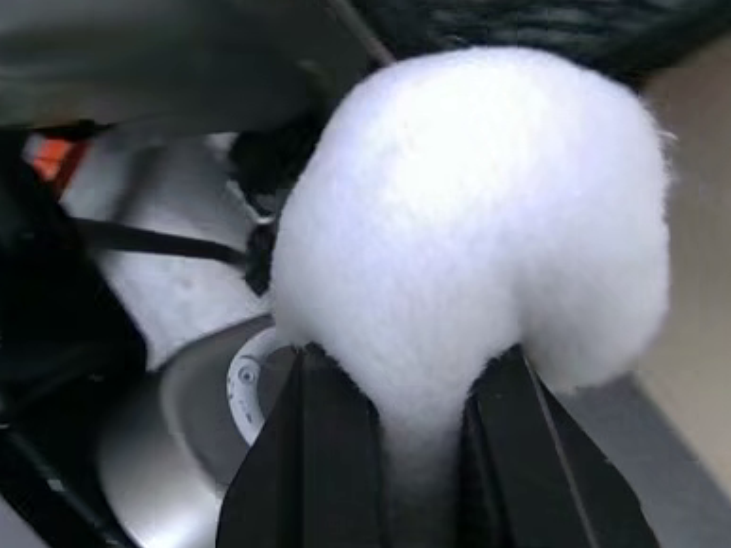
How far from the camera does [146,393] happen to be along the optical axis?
0.270 metres

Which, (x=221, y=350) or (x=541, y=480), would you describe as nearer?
(x=541, y=480)

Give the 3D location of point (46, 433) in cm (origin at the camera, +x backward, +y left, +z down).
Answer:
(-25.8, 11.3, 5.7)

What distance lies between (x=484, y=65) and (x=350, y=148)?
17mm

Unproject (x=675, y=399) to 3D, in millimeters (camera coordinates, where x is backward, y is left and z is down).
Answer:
(-150, -61, 25)

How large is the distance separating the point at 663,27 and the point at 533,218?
2.82 inches

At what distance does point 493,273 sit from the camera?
0.241 feet

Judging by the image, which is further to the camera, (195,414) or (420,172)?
(195,414)

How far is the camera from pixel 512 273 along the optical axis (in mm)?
75

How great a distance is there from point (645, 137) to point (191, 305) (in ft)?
3.558

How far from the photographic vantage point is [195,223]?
1.101 meters

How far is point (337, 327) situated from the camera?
7.4 centimetres

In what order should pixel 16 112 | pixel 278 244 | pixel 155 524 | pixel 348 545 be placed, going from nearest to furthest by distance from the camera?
pixel 348 545
pixel 278 244
pixel 155 524
pixel 16 112

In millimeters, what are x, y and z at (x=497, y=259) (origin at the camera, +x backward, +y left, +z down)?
(-74, -13, -1)

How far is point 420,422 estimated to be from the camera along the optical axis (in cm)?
7.3

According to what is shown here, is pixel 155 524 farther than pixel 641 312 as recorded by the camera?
Yes

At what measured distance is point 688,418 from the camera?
0.492 ft

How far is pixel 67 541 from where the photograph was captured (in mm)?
266

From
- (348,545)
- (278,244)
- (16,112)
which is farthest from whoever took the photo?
(16,112)

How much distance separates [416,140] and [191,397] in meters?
0.215

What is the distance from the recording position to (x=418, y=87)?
77 mm

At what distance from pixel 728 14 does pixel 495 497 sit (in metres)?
0.101

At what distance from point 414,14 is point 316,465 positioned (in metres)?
0.104
